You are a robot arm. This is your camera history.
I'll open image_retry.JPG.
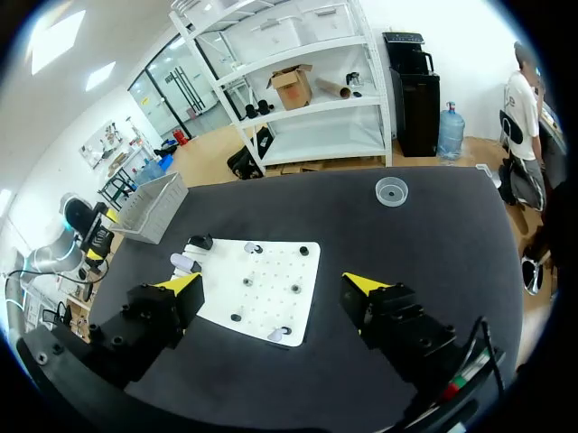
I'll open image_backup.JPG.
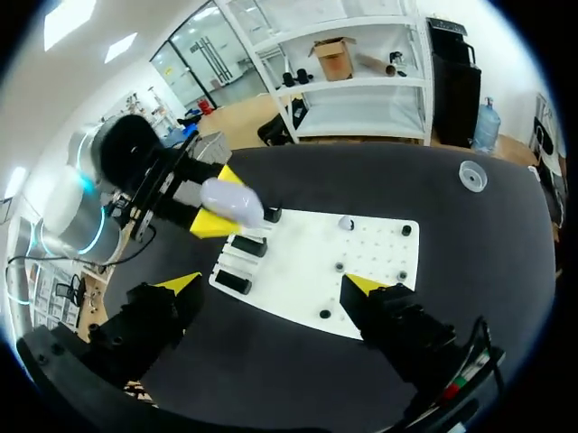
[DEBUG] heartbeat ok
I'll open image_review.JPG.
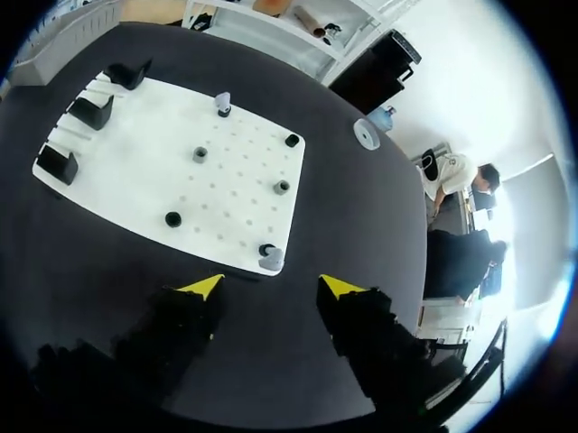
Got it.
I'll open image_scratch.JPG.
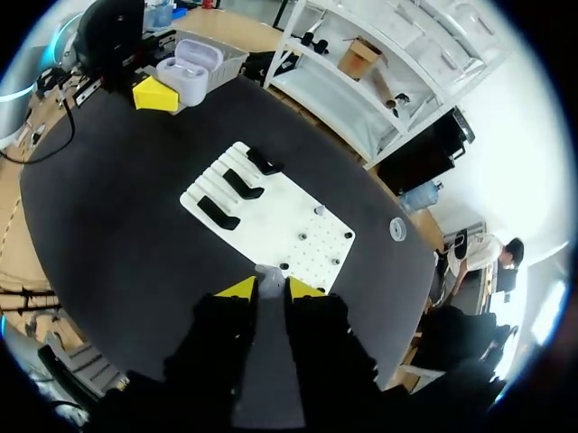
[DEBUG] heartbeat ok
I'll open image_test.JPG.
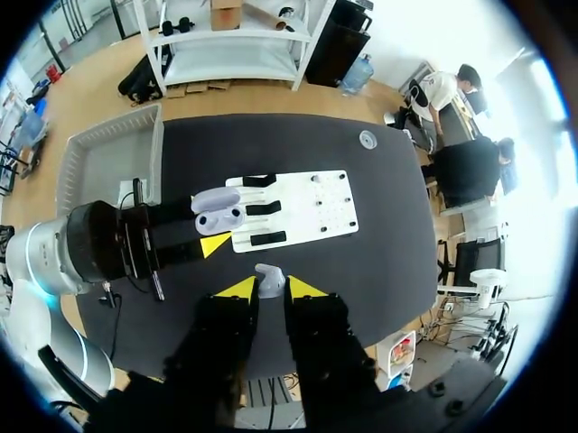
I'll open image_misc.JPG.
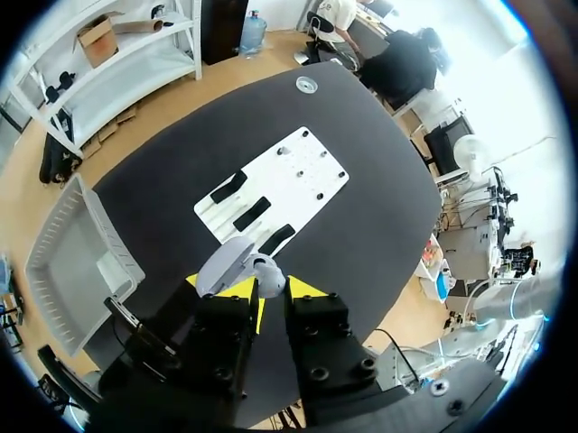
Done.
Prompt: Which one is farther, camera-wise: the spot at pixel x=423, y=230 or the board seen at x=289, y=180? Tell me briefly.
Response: My answer is the spot at pixel x=423, y=230.

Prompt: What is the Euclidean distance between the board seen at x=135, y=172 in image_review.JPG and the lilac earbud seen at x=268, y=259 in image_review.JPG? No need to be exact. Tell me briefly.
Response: About 13 cm, straight-line.

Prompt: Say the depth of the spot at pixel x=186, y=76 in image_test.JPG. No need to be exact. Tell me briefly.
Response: It's about 112 cm away.

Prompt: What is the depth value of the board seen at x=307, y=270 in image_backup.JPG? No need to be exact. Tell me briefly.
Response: Somewhere near 24 cm.

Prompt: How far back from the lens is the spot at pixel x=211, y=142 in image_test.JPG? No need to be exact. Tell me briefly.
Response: Close to 42 cm.

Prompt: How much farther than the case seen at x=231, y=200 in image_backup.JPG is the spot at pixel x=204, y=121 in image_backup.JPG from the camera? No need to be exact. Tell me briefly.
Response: Around 369 cm deeper.

